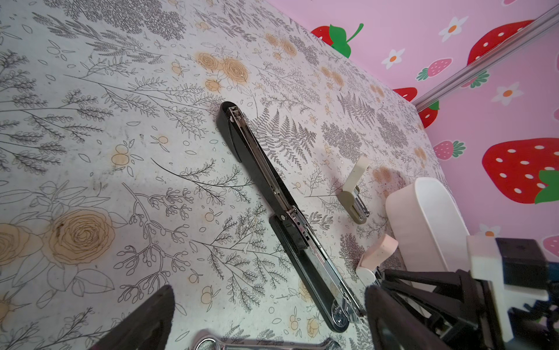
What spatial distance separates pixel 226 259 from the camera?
0.650 ft

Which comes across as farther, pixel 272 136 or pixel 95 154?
pixel 272 136

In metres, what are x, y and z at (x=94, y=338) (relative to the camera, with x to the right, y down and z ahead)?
(-0.123, 0.100, 0.135)

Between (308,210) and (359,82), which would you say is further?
(359,82)

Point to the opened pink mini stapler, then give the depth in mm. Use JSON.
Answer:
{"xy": [378, 251], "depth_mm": 249}

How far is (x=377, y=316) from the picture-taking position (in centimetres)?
8.3

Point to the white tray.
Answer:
(429,218)

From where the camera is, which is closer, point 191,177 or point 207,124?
point 191,177

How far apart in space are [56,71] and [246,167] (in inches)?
7.55

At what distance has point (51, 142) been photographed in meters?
0.159

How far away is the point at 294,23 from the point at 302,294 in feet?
1.731

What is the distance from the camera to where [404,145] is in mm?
554

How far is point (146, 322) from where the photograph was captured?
0.242 ft

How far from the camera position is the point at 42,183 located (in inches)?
5.82

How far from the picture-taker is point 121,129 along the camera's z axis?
189 mm

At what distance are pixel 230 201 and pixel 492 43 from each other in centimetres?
91.9

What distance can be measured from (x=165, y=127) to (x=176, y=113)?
2.2 centimetres

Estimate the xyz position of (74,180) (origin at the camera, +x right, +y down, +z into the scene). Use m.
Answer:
(-0.159, -0.002, 0.158)

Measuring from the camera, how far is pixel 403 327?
67 mm
